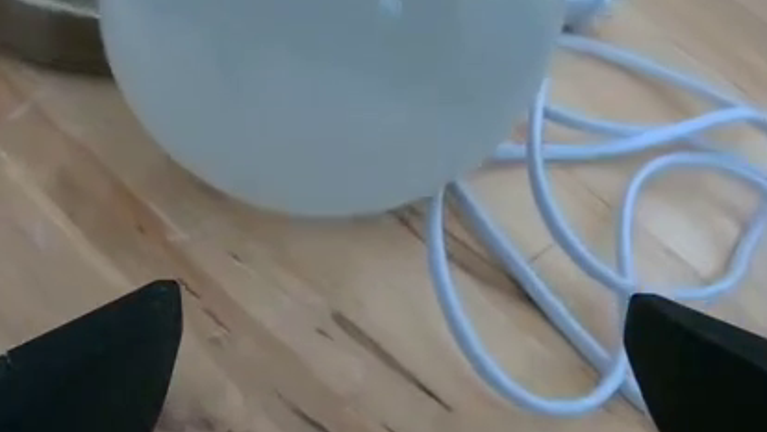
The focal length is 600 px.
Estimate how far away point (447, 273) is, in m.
0.16
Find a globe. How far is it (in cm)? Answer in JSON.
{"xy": [332, 38], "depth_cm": 11.4}
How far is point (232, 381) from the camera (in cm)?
13.5
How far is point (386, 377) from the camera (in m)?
0.15
